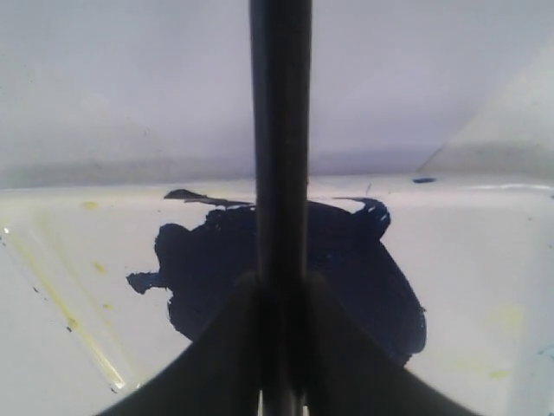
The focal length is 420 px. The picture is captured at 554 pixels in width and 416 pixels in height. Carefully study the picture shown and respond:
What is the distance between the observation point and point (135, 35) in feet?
0.468

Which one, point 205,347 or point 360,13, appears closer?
point 205,347

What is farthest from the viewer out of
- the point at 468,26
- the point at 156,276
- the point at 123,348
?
the point at 123,348

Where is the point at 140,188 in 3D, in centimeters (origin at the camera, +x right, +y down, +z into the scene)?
(-5.5, 0.0, 17.4)

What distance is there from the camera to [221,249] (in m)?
0.192

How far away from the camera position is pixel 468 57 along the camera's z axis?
12.0cm

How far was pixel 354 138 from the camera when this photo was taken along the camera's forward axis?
14.4 centimetres

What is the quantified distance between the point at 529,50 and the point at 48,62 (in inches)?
6.20

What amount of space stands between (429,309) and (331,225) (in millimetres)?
58

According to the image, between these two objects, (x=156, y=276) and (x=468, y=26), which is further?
(x=156, y=276)

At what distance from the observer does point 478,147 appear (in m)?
0.135

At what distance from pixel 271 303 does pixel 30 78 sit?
0.136 metres

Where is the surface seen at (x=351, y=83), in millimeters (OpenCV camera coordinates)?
(23, -33, 133)

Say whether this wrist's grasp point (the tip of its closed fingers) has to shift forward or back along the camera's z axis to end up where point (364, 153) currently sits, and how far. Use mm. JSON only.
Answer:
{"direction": "forward", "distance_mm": 27}

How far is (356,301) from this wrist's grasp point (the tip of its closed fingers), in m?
0.080

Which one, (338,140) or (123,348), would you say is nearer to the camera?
(338,140)

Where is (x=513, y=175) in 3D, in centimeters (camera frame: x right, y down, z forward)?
(7.5, -0.4, 13.5)

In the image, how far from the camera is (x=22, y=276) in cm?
25.3

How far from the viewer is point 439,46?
0.120 m

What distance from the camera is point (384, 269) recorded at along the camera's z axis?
6.86 inches

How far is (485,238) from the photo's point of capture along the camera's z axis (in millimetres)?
153

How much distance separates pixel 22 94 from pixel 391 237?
0.156 meters

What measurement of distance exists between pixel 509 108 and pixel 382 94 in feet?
0.119

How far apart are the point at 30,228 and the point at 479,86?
20.7 cm

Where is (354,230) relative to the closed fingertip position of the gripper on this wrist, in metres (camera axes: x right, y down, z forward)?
(0.029, -0.016, 0.047)

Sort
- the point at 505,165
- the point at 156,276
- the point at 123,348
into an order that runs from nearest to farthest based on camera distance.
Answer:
the point at 505,165 → the point at 156,276 → the point at 123,348

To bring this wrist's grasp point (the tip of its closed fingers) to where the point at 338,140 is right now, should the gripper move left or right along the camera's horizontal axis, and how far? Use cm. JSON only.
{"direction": "right", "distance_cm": 1.9}
